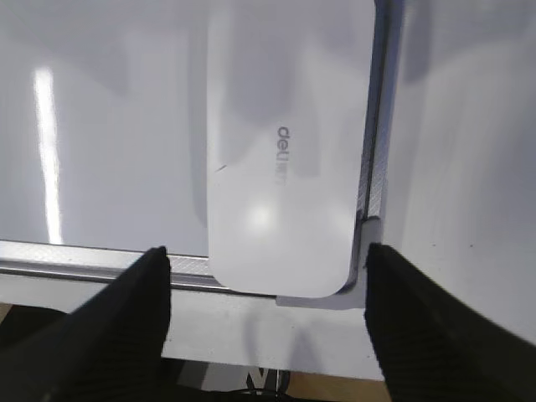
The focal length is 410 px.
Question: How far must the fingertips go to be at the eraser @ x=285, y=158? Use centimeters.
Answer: 5.4 centimeters

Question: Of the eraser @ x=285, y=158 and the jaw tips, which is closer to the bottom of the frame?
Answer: the jaw tips

